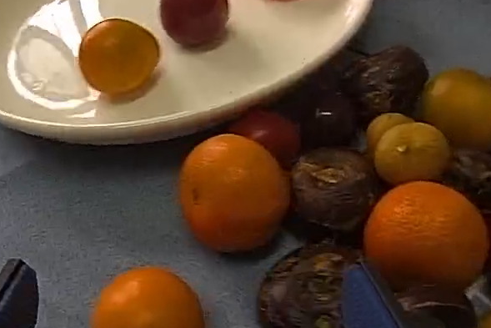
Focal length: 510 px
1. Seen through the front of a slide of this image, which side holds the white oval plate at column 11, row 50, left or right?
A: right
B: left
B
2. If the white oval plate at column 11, row 50 were nudged away from the picture's centre line, which way would it travel, right or left?
A: left
B: right
A
